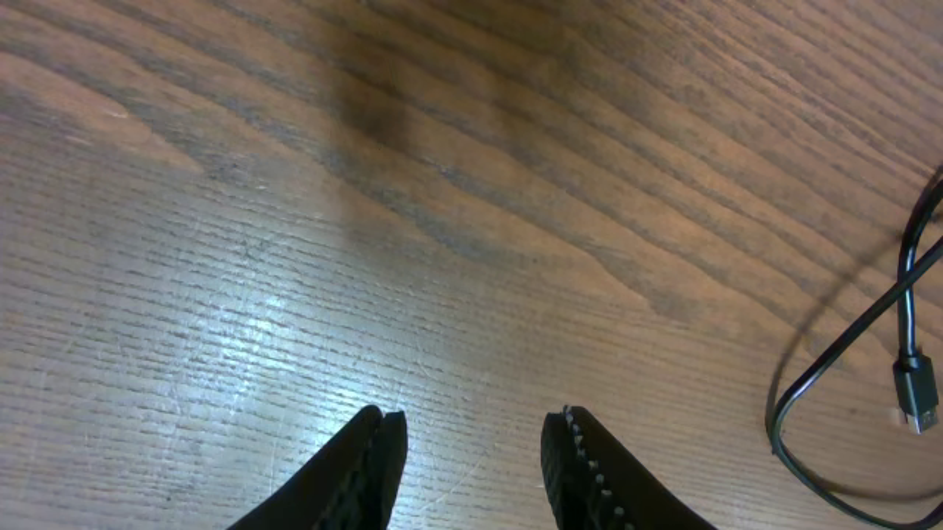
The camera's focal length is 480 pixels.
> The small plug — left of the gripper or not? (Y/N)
N
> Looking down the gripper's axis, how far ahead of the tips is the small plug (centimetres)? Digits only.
10.7
